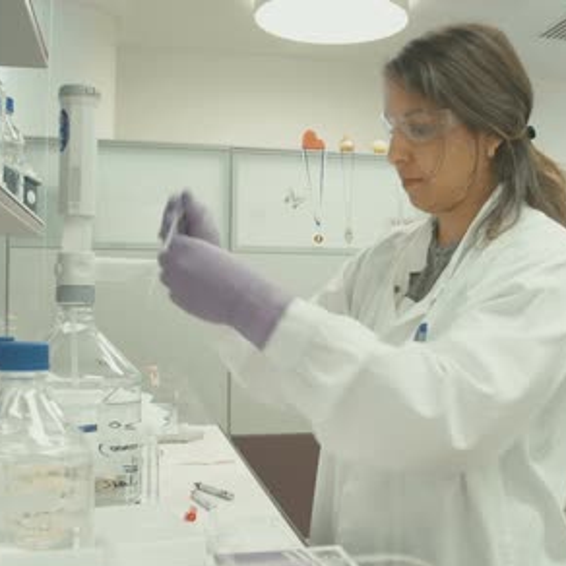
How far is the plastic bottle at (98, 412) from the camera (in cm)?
103.2
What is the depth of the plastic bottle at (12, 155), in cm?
117.0
